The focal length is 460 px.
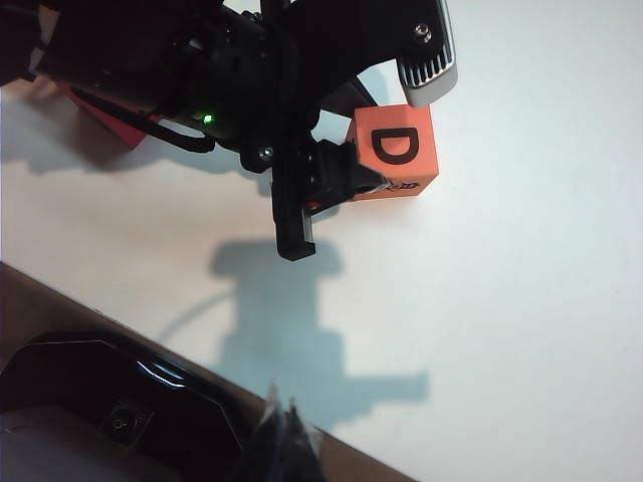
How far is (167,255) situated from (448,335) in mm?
211

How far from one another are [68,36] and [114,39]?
1.4 cm

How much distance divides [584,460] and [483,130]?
0.836 ft

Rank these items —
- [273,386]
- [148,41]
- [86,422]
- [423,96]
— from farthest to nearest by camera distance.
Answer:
[86,422], [273,386], [423,96], [148,41]

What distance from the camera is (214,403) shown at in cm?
95.2

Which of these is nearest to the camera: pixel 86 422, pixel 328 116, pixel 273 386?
pixel 273 386

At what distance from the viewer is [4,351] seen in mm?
1019

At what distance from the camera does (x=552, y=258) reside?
350 mm

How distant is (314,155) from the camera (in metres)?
0.220

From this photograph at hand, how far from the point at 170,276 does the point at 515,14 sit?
13.65 inches

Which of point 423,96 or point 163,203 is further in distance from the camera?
point 163,203

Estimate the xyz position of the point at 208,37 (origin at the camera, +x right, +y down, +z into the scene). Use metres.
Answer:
(-0.047, -0.080, 0.182)

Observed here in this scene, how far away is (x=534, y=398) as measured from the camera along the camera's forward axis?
0.332 metres

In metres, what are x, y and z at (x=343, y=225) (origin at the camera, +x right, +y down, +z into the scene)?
(0.012, -0.010, 0.341)

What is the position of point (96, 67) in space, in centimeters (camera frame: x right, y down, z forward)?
(-8.2, -6.1, 16.4)

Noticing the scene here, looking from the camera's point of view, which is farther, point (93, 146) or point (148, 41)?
point (93, 146)

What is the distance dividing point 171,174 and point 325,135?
118mm

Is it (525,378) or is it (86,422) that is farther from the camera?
(86,422)

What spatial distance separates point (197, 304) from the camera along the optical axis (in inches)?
12.69

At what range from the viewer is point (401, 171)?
297 mm

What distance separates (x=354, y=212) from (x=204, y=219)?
110mm

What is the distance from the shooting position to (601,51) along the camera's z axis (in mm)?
382

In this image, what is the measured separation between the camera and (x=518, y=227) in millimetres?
352
